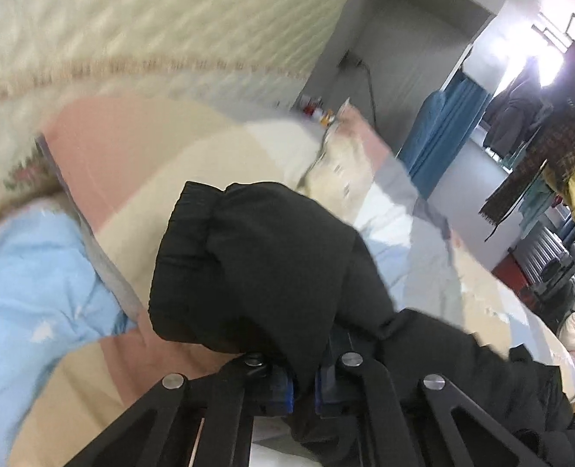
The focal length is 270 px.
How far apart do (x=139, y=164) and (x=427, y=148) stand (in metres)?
1.910

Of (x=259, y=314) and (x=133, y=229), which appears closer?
(x=259, y=314)

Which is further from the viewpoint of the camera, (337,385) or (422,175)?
(422,175)

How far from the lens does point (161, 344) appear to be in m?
0.176

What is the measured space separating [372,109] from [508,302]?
953mm

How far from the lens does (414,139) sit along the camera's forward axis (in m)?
0.744

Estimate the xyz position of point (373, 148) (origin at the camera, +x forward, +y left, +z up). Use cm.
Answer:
(59.9, -20.6, 20.8)

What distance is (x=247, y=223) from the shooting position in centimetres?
11.1

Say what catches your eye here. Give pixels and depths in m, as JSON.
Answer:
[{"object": "cuff", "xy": [181, 264], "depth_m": 0.099}]

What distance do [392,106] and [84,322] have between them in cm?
123.4

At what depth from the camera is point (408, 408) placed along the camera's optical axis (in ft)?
0.188

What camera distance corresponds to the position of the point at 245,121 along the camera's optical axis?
35.3cm

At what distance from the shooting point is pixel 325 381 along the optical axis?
0.229ft

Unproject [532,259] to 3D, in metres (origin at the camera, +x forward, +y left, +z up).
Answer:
(1.395, -1.880, -0.196)

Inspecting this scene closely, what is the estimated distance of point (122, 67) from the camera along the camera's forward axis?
10.06 inches

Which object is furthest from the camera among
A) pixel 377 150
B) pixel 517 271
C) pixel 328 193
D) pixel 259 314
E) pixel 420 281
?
pixel 517 271

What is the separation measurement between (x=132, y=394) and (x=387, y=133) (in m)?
1.227

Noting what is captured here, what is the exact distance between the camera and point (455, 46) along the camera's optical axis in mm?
769
